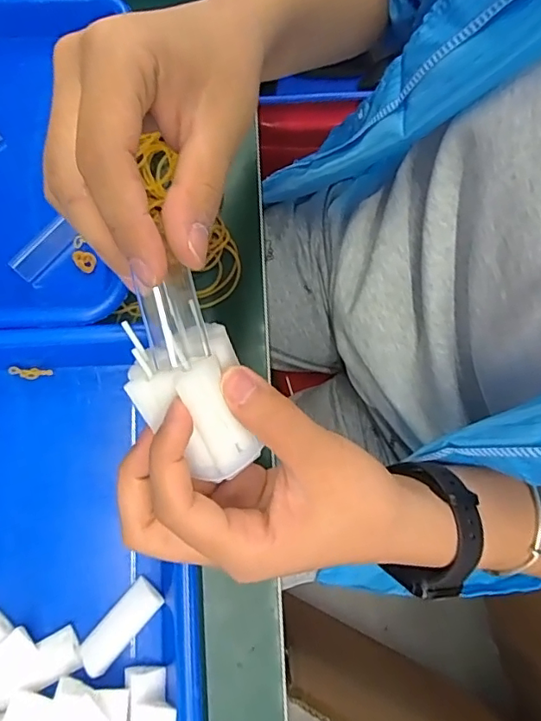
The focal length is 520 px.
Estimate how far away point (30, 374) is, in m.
0.31
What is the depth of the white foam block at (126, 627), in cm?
26.9
